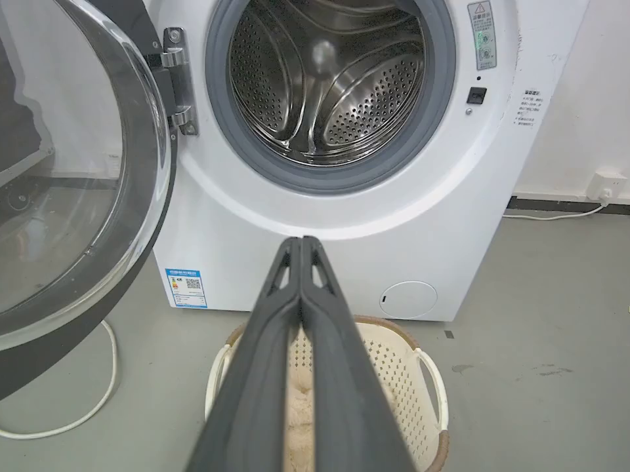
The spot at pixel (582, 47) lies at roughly 32.7 inches from the camera.
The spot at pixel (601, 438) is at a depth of 21.0 inches.
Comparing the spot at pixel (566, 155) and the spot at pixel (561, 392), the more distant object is the spot at pixel (566, 155).
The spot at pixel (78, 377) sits 22.8 inches from the camera.
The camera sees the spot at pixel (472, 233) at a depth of 21.6 inches.
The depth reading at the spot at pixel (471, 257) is 22.9 inches.
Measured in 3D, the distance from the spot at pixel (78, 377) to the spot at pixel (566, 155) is 56.3 inches.
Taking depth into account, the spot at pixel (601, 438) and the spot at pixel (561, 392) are 3.5 inches apart.
